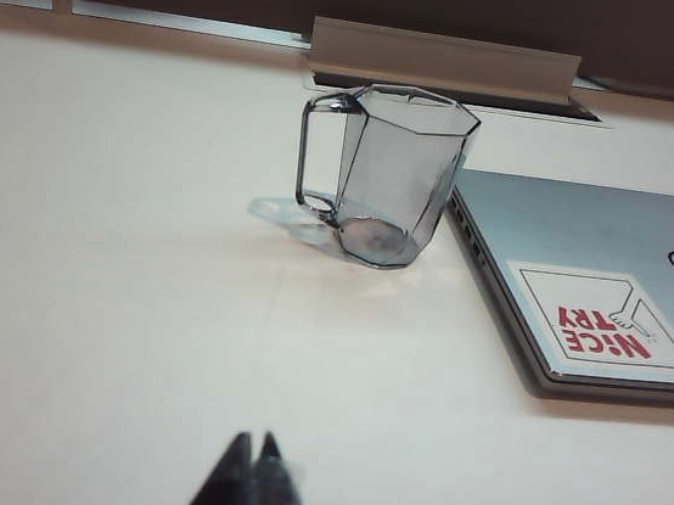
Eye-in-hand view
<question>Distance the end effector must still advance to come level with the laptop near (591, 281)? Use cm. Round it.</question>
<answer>Along the tool axis, the laptop near (591, 281) sits beyond the tool tip by 24 cm.</answer>
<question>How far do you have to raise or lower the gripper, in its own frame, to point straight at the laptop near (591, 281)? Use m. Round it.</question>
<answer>The gripper's vertical error to the laptop near (591, 281), expressed in its own frame, is 0.13 m down.</answer>
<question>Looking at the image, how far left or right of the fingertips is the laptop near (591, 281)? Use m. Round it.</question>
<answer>I need to move sideways to line up with the laptop near (591, 281), and the move is 0.19 m to the right.</answer>
